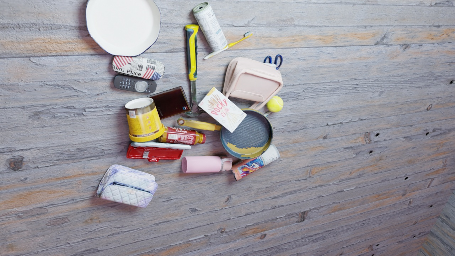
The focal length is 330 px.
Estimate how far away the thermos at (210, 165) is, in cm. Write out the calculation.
Edge pixels: (181, 165), (232, 164)
Actual size across the line of sight: about 20.1 cm
Size in the image = sqrt((232 - 181)^2 + (165 - 164)^2) = 51 px
Distance from the camera = focal length * actual size / size in the image = 330 * 20.1 / 51 = 130.1 cm
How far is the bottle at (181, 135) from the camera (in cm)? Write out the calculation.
Edge pixels: (159, 136), (205, 140)
Actual size across the line of sight: about 16.9 cm
Size in the image = sqrt((205 - 159)^2 + (140 - 136)^2) = 46 px
Distance from the camera = focal length * actual size / size in the image = 330 * 16.9 / 46 = 121.2 cm
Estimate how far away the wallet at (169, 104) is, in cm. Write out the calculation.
Edge pixels: (155, 107), (186, 97)
Actual size across the line of sight: about 10.9 cm
Size in the image = sqrt((186 - 155)^2 + (107 - 97)^2) = 33 px
Distance from the camera = focal length * actual size / size in the image = 330 * 10.9 / 33 = 109.0 cm
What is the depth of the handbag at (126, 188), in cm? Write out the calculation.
Edge pixels: (102, 178), (154, 193)
Actual size across the line of sight: about 20.2 cm
Size in the image = sqrt((154 - 102)^2 + (193 - 178)^2) = 54 px
Distance from the camera = focal length * actual size / size in the image = 330 * 20.2 / 54 = 123.4 cm
